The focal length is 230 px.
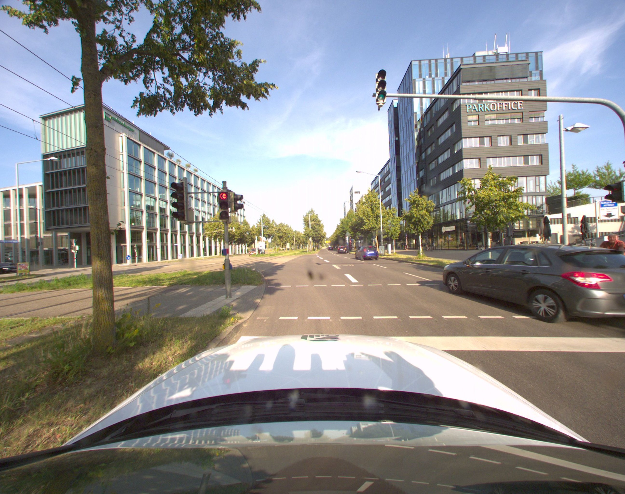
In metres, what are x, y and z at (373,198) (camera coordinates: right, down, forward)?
(9.10, -7.37, 37.43)

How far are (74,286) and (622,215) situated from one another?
209ft

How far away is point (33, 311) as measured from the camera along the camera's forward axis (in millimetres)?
5994

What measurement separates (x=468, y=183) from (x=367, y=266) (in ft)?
25.3

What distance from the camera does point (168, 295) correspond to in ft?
24.4

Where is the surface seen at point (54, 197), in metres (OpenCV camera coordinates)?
(-50.69, -9.09, 45.15)

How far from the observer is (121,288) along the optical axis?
9.35 m

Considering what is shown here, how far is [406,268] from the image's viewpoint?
14.9 meters

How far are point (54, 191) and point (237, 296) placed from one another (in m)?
59.9

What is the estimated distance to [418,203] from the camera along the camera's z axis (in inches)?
818

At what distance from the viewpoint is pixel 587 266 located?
393 centimetres

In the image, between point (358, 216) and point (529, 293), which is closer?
point (529, 293)

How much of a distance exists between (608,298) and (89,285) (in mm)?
16276

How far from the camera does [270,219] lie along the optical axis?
196 ft

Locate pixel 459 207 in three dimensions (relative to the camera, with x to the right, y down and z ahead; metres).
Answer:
(25.00, -6.56, 40.91)

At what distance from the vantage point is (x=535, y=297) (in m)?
4.66

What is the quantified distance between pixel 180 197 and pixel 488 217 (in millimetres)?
13844

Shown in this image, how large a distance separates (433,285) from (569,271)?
4.51m

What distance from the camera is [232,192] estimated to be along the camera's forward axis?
7443 millimetres

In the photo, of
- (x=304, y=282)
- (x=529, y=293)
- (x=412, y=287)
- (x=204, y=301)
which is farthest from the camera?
(x=304, y=282)

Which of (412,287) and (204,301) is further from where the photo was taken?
(412,287)

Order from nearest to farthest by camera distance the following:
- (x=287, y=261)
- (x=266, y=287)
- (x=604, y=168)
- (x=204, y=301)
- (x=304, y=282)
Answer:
1. (x=204, y=301)
2. (x=266, y=287)
3. (x=304, y=282)
4. (x=287, y=261)
5. (x=604, y=168)

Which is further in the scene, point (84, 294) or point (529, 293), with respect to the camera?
point (84, 294)
